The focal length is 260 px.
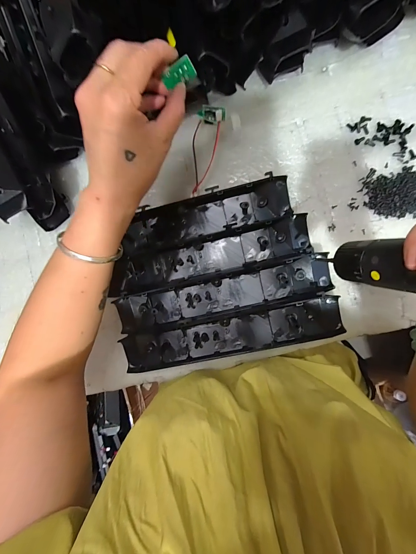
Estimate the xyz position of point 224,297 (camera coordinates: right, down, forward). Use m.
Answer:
(0.022, 0.027, 0.336)

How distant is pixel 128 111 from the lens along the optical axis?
18.1 centimetres

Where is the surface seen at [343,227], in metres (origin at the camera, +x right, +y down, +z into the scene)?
(0.170, -0.062, 0.319)

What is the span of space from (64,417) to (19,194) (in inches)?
10.91

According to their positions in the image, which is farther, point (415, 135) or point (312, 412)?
point (415, 135)

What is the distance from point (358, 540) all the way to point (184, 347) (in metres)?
0.24

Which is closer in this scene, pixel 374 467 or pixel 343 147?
pixel 374 467

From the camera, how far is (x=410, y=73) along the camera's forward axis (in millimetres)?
320

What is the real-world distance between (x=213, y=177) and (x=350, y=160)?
174mm

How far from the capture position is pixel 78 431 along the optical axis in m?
0.23

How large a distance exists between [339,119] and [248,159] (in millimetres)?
123

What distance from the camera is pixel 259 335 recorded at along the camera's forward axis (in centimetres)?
32.4

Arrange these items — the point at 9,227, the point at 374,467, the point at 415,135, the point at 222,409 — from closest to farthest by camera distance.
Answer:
the point at 374,467, the point at 222,409, the point at 415,135, the point at 9,227

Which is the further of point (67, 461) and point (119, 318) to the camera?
point (119, 318)

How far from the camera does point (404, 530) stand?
0.13 m

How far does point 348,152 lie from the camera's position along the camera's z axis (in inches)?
12.74

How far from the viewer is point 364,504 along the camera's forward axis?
0.14 metres

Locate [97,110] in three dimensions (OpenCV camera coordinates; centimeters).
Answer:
(-7.6, -11.6, 17.6)

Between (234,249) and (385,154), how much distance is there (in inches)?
8.59

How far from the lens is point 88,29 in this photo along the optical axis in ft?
0.69

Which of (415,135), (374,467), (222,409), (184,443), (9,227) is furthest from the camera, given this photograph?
(9,227)

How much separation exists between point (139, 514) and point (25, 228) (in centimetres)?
38.0

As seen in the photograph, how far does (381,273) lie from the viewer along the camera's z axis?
0.545 ft
